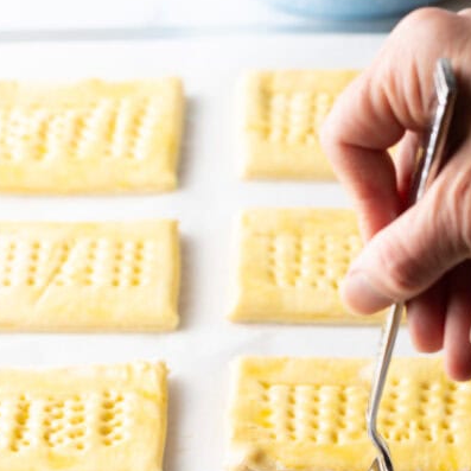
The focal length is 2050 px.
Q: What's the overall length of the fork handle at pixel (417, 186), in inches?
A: 4.7 in.
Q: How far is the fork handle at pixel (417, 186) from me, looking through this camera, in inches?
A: 25.3 in.
